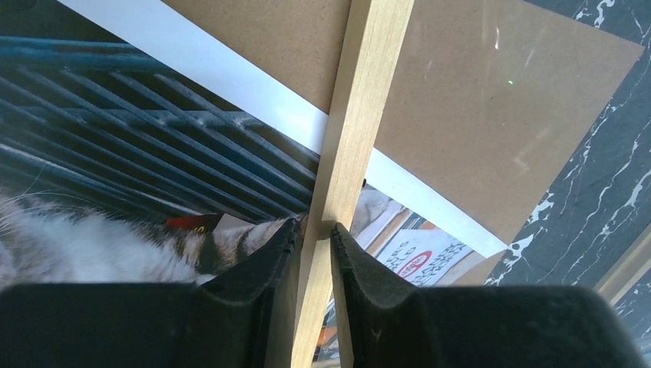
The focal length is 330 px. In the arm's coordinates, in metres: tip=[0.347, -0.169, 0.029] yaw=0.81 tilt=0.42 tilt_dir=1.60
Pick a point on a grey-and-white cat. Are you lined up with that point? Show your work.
Grey-and-white cat: at (92, 245)
Spot straight below the gripper: (313, 225)
Error right in the picture ≈ -0.091 m
Error up in the picture ≈ 0.003 m
Picture right, in the arm's axes = (cos(yaw), sin(yaw)) = (cos(0.81), sin(0.81)) = (0.689, 0.724)
Picture up, in the arm's axes = (-sin(yaw), cos(yaw)) = (-0.724, 0.689)
Move = error right × picture right + error up × picture up = -0.091 × (0.689, 0.724) + 0.003 × (-0.724, 0.689) = (-0.065, -0.064) m
Goal = tip + move = (0.347, -0.169) + (-0.065, -0.064) = (0.282, -0.233) m
Length of the move = √((-0.065)² + (-0.064)²) = 0.091 m
Lined up (within 0.02 m)? 0.091 ≥ 0.02, so no
